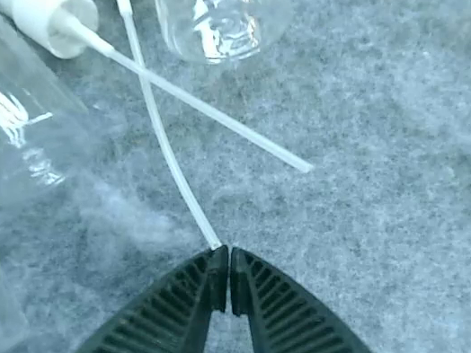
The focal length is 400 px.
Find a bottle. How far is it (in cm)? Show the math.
Position in the image: (220, 13)
Endpoints: (158, 14), (290, 14)
Apparent span = 290 − 158 = 132 px
Real span ≈ 4.9 cm
Distance from the camera = focal length × real span / apparent span = 400 × 4.9 / 132 = 14.8 cm
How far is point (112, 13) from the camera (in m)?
0.153
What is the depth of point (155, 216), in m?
0.142
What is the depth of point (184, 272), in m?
0.113
